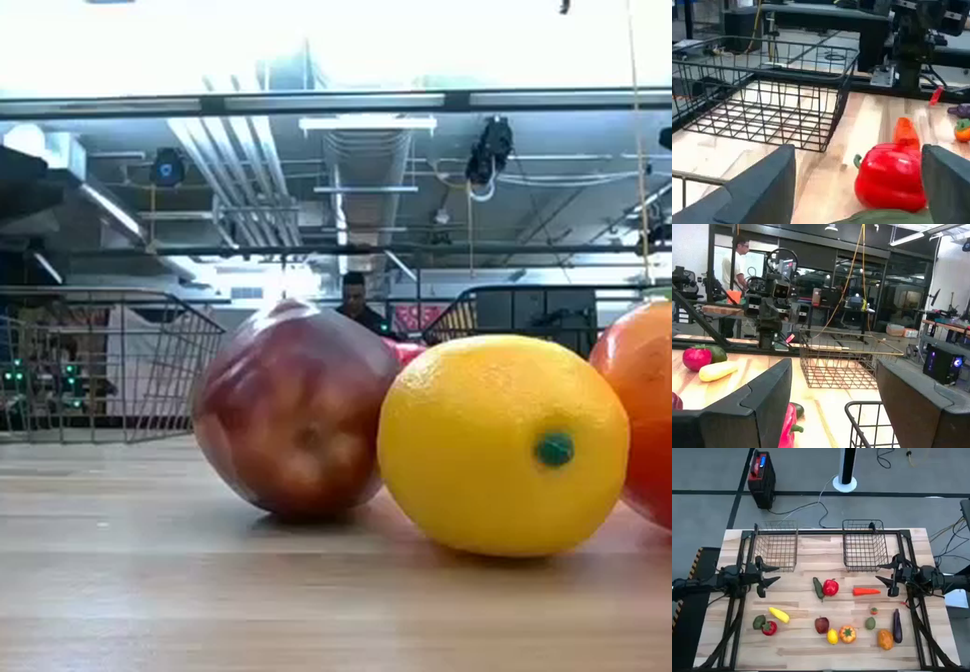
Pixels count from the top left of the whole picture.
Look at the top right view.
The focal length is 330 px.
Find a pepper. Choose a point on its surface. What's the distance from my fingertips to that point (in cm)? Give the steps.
Where the fingertips would meet: pixel (860, 158), depth ≈ 11.0 cm
Pepper: pixel (891, 176), depth ≈ 33.8 cm
Forward = object depth − fingertip depth = 33.8 − 11.0 = 22.8 cm
Right of the fingertips ≈ 5.3 cm
Down from the fingertips ≈ 5.9 cm
Distance = √(forward² + right² + down²) = √(22.8² + 5.3² + 5.9²) = 24.1 cm
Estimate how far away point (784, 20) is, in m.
1.14
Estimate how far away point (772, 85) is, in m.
0.75
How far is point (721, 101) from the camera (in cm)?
63.7
